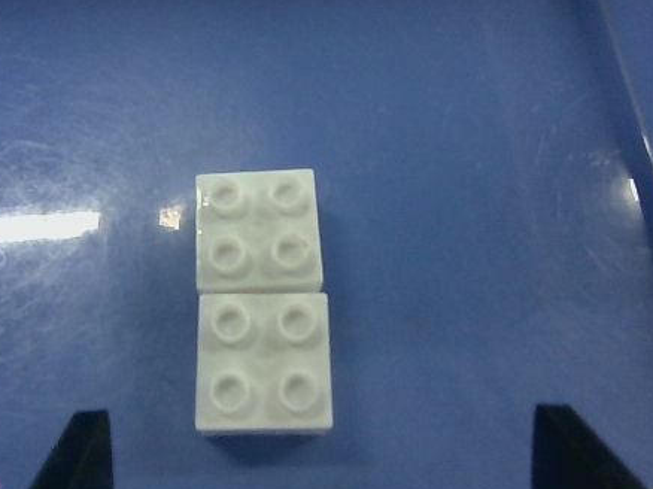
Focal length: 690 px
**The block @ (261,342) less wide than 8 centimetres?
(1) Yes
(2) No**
1

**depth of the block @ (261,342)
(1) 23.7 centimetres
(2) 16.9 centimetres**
2

